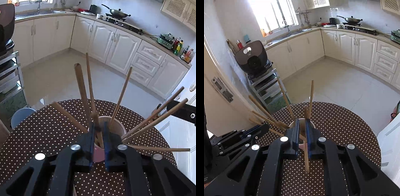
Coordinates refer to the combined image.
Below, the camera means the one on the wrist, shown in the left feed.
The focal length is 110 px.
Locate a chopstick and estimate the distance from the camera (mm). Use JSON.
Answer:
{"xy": [81, 85], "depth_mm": 107}

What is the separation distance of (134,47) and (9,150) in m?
1.715

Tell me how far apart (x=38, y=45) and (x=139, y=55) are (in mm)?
1463

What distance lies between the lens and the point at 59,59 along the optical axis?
1717 mm

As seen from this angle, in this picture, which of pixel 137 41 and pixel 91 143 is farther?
pixel 137 41

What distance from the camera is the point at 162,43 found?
4.367 feet

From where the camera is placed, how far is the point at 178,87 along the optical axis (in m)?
1.325

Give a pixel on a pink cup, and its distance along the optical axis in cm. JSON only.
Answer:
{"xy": [117, 125], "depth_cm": 24.1}

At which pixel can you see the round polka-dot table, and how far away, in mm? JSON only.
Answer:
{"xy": [46, 130], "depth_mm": 287}

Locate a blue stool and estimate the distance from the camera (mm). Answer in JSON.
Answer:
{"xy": [21, 116], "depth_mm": 740}

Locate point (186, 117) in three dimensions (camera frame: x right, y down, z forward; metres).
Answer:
(0.090, 0.021, 0.090)

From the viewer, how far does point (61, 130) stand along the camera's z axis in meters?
0.302

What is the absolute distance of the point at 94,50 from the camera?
1.835 metres

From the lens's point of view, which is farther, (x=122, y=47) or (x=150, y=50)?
(x=122, y=47)

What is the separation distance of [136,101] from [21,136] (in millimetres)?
1487

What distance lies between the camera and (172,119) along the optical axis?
0.689 m

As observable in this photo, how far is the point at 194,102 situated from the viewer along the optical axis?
51.0 centimetres

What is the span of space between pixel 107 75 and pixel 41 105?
3.556 ft

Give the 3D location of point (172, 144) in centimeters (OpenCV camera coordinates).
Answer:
(45.3, 28.5, 54.8)

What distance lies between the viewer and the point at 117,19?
1470 millimetres

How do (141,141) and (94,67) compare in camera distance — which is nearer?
(141,141)
